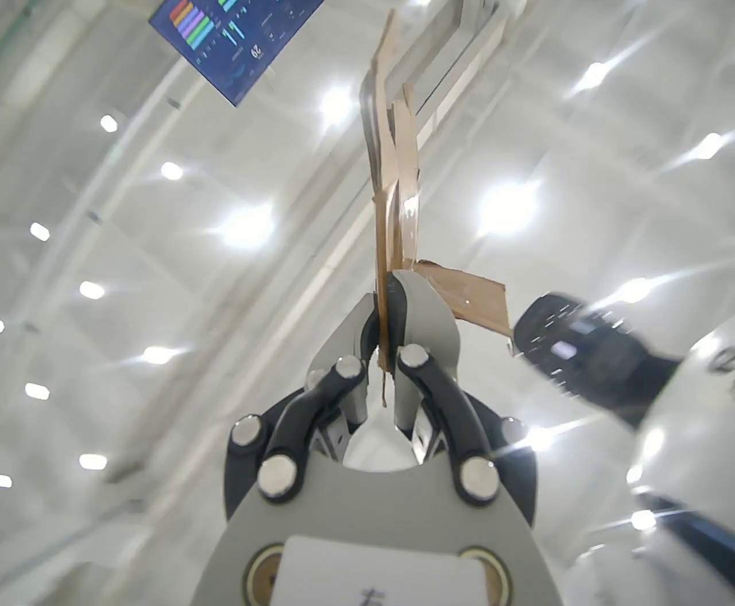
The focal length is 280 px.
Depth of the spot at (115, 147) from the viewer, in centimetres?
Roughly 325.7 centimetres.
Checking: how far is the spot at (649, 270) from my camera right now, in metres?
3.950 metres or so.
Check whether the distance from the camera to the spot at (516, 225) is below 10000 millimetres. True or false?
True.
